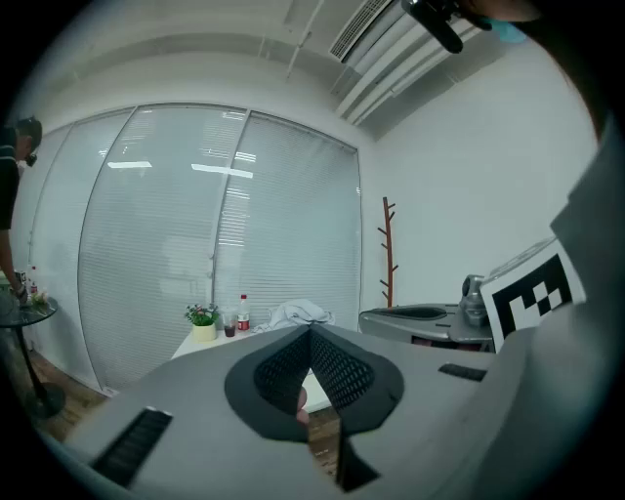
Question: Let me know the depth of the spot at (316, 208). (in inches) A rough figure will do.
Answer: 42 in from the camera.

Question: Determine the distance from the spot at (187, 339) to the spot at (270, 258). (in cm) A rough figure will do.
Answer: It's about 63 cm.

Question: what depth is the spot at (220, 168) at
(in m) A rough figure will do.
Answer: That's 0.78 m.

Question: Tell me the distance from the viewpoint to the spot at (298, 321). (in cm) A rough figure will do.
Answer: Maybe 73 cm.

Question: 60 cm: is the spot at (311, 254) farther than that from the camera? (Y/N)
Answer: Y

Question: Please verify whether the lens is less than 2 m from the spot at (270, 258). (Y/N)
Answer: Y

